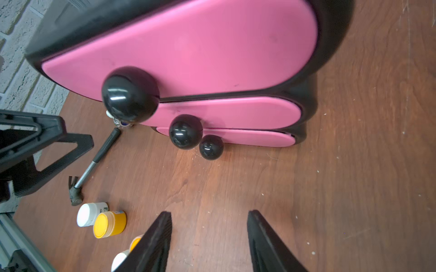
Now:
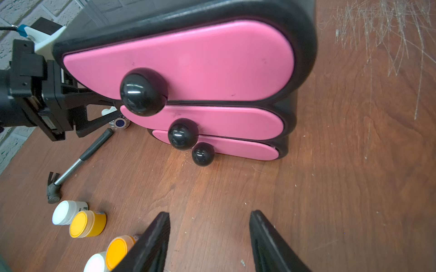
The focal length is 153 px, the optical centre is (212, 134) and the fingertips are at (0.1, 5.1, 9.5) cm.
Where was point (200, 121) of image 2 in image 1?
[203, 115]
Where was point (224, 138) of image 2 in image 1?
[232, 130]
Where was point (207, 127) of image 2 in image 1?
[211, 121]
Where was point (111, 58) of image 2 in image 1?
[90, 61]
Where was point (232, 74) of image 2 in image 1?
[235, 61]
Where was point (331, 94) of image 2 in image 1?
[356, 60]
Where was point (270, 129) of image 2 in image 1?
[285, 117]
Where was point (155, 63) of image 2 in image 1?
[138, 57]
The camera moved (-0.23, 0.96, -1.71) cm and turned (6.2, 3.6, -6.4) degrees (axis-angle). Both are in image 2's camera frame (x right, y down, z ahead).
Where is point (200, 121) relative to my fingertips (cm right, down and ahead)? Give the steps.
Same point in image 1: (203, 115)
Lens distortion: small
Without the rotation = (203, 115) rotated by (-6.2, -3.6, 6.4) degrees = (195, 130)
Shift in y = 130 - 121 = 9 px, too small to triangulate
Estimated depth ≈ 14.8 cm
Right of the camera = (x - centre x) · depth / focal length = (200 - 212) · 14.8 / 153 = -1.2 cm
Down from the camera = (y - centre y) · depth / focal length = (121 - 134) · 14.8 / 153 = -1.3 cm
Offset = (right, down, depth) - fingertips = (-1.2, -1.3, 14.8) - (0.1, 5.1, 9.5) = (-1.3, -6.4, 5.3) cm
Would closing now pinch that exact spot? no
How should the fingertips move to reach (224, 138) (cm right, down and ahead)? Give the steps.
Same point in image 1: (232, 130)
Lens distortion: small
Without the rotation = (232, 130) rotated by (-6.2, -3.6, 6.4) degrees = (222, 148)
Shift in y = 148 - 138 = 10 px
Pixels from centre = 148 - 134 = 14 px
Depth = (focal length · move down - pixels from centre · move ahead) / shift = (153 · 0.96 - 14 · (-1.71)) / 10 = (146.88 - (-23.94)) / 10 = 170.82 / 10 = 17.1 cm
Right of the camera = (x - centre x) · depth / focal length = (224 - 212) · 17.1 / 153 = 1.3 cm
Down from the camera = (y - centre y) · depth / focal length = (138 - 134) · 17.1 / 153 = 0.4 cm
Offset = (right, down, depth) - fingertips = (1.3, 0.4, 17.1) - (0.1, 5.1, 9.5) = (1.2, -4.7, 7.6) cm
Would closing now pinch that exact spot? no
